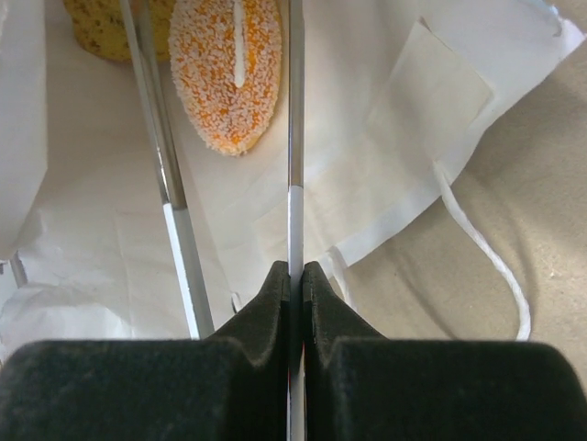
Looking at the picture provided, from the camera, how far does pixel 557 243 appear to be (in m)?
0.163

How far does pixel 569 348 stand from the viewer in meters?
0.168

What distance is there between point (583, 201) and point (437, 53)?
0.088m

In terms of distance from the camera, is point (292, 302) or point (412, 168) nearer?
point (292, 302)

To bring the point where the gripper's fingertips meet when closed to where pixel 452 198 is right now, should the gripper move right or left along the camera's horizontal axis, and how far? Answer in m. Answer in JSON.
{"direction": "right", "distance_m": 0.075}

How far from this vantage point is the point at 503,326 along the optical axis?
0.186 meters

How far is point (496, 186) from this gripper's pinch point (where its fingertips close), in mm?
98

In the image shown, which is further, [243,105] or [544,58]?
[243,105]

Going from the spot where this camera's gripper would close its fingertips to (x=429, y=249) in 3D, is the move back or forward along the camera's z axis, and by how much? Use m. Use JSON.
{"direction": "forward", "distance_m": 0.056}

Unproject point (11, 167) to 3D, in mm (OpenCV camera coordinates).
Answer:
(-116, -22, 164)

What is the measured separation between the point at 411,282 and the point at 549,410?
0.635ft

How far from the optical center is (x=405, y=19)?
0.606 feet

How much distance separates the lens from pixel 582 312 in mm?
161

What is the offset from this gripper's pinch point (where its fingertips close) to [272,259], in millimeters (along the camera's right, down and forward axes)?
(-17, 11, 148)

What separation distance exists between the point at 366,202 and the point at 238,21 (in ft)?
0.399

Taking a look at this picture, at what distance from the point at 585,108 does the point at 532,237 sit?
0.055 metres

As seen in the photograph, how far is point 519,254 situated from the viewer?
174 millimetres

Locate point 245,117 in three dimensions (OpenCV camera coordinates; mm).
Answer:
(-30, -65, 251)

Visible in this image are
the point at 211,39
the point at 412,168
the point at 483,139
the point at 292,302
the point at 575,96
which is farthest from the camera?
the point at 211,39

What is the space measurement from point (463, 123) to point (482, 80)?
0.019 meters

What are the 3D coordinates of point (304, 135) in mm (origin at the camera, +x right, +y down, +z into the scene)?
(7, -52, 245)

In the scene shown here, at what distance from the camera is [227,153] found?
279 millimetres

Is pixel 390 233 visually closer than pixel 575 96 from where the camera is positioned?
No

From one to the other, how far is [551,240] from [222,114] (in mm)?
193

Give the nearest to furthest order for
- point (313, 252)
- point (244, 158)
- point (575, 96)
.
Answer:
point (575, 96)
point (313, 252)
point (244, 158)

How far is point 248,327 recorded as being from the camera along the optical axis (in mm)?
84

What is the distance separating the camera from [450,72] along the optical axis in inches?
6.91
